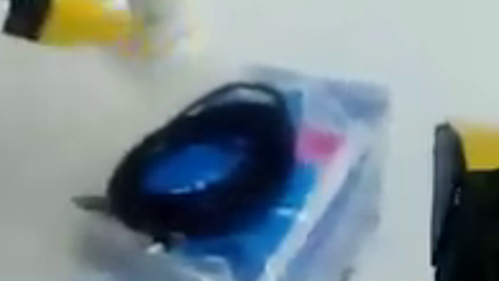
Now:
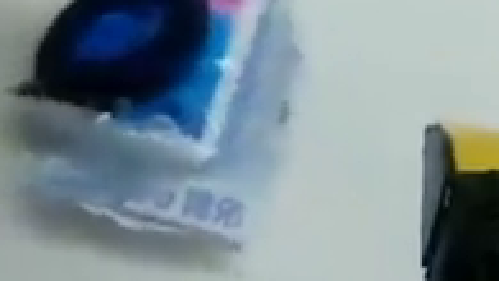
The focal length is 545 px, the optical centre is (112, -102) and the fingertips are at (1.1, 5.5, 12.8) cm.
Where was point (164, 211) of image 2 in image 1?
out of view
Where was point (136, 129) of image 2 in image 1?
[187, 265]
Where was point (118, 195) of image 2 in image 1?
out of view
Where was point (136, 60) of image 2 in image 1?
[206, 196]
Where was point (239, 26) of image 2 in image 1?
[323, 180]
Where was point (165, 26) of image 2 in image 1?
[244, 167]
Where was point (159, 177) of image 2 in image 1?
out of view
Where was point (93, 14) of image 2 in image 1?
[178, 143]
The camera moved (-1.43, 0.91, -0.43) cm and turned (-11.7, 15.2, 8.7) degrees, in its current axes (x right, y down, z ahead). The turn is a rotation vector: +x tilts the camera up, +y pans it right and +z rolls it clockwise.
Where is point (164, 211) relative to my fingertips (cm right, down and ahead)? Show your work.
In image 1: out of view, so can't triangulate
Estimated depth ~ 20.9 cm
Right of the camera ~ 2.3 cm
Down from the camera ~ 13.7 cm
From the fingertips = (right, down, depth) - fingertips = (2.3, 13.7, 20.9) - (1.1, 5.5, 12.8) = (1.2, 8.2, 8.1) cm
Would the fingertips close on that exact spot? no
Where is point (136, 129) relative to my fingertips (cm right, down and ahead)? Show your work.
In image 1: (187, 265)
Lens distortion: too large to triangulate
Estimated depth ~ 23.4 cm
Right of the camera ~ 1.1 cm
Down from the camera ~ 10.6 cm
From the fingertips = (right, down, depth) - fingertips = (1.1, 10.6, 23.4) - (1.1, 5.5, 12.8) = (0.0, 5.1, 10.6) cm
Would the fingertips close on that exact spot? no
